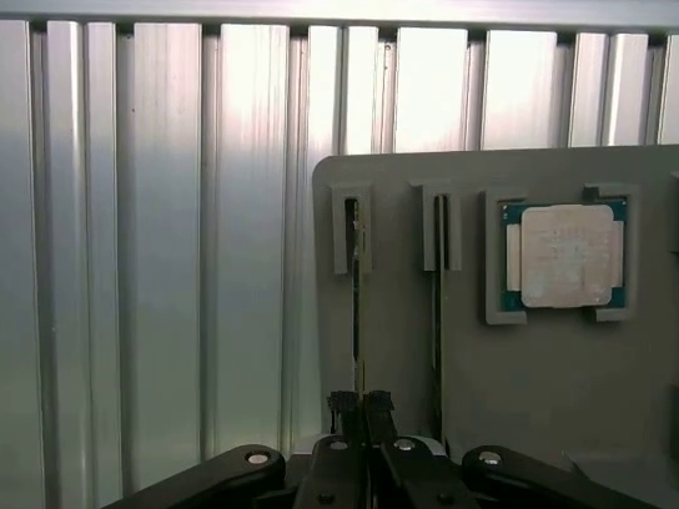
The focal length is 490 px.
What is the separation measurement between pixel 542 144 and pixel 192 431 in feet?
0.70

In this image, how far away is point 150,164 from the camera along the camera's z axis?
22.7cm

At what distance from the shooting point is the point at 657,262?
0.22m

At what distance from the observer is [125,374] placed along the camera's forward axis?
0.24m

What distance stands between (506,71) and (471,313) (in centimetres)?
11.0

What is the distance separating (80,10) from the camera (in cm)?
22.0

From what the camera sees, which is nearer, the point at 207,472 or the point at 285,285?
the point at 207,472

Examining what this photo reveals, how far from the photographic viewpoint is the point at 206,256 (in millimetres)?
231

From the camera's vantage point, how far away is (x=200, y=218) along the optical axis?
0.23 metres

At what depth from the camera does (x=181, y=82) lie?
0.22 m

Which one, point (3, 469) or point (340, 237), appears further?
point (3, 469)

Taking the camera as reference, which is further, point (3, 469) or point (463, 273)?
point (3, 469)

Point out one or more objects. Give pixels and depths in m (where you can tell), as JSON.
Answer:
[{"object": "ram", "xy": [356, 327]}, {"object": "holder", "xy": [531, 377], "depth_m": 0.225}]

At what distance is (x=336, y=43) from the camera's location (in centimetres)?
22.2

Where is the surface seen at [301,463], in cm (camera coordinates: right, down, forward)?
(-0.8, 4.6, 10.7)

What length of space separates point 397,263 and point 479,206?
44mm

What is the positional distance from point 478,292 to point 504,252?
2.3cm

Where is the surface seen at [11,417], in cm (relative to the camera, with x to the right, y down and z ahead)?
(-16.3, 8.1, 23.8)
